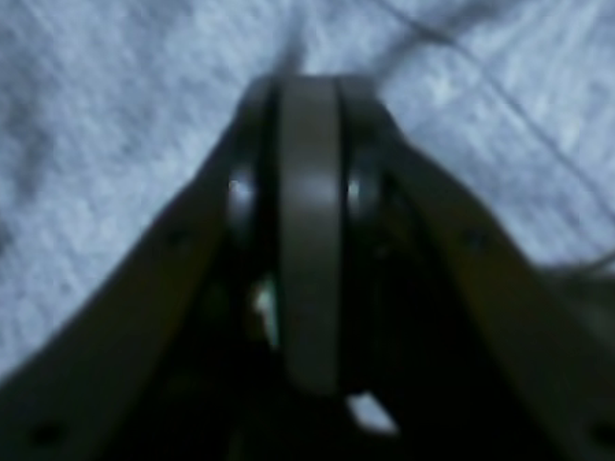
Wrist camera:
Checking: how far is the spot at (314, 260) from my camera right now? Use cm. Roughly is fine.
10 centimeters
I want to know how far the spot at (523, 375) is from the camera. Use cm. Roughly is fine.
7 centimeters
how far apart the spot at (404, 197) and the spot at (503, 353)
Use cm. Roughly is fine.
3 centimeters
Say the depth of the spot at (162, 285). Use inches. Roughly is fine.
3 inches
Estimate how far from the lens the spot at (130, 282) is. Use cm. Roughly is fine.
8 centimeters
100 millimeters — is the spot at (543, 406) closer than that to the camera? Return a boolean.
True
